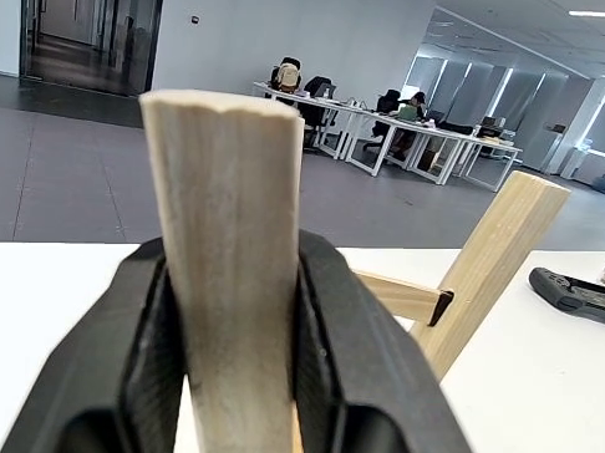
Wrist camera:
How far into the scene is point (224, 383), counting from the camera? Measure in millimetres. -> 78
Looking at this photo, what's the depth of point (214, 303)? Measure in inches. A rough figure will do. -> 3
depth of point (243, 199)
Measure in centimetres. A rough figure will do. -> 6
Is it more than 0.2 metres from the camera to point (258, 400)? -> nope
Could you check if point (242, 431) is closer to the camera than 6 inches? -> yep
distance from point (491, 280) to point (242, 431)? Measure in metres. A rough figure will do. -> 0.16
